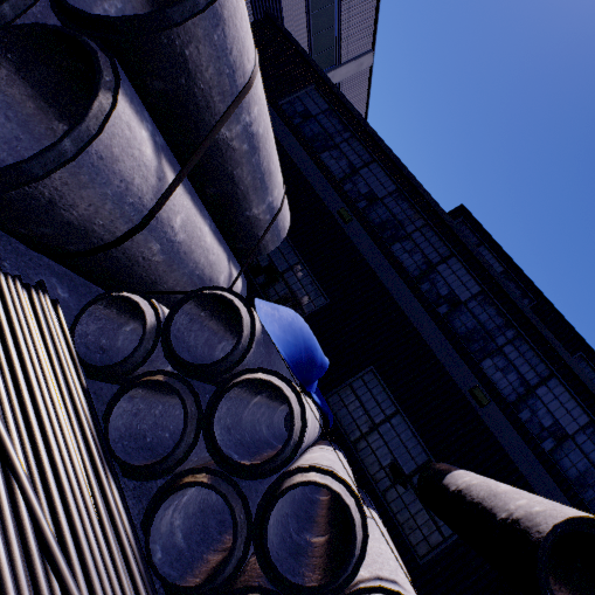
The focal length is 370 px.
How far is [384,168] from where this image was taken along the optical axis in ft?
37.2

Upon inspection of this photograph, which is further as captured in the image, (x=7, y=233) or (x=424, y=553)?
(x=424, y=553)

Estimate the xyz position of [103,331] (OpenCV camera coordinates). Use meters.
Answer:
(-2.35, 0.40, 4.71)

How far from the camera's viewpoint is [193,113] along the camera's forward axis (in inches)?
186

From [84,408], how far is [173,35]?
147 inches

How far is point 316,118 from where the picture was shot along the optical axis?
12284 mm

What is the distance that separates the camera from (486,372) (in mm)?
9289

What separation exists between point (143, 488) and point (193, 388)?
1.14 metres

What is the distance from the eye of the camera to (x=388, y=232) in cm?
1074

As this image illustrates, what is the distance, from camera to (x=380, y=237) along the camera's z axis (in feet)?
34.6

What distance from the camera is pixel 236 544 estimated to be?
3.46 m

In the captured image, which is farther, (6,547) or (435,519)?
(435,519)

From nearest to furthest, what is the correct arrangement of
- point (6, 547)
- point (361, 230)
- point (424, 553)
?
point (6, 547) < point (424, 553) < point (361, 230)

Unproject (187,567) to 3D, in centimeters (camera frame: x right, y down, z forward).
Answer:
(-103, 256, 376)

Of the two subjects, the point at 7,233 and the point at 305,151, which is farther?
the point at 305,151

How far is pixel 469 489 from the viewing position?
585 centimetres

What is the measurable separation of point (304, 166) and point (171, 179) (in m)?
7.63

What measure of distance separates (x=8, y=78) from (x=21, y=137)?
27.1 inches

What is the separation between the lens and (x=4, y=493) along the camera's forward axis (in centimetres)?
236

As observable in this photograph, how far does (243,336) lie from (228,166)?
3.05 m

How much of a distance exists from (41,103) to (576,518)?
7.39 metres

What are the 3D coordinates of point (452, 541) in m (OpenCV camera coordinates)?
(3.37, 5.24, 8.17)

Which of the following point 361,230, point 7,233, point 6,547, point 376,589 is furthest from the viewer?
point 361,230
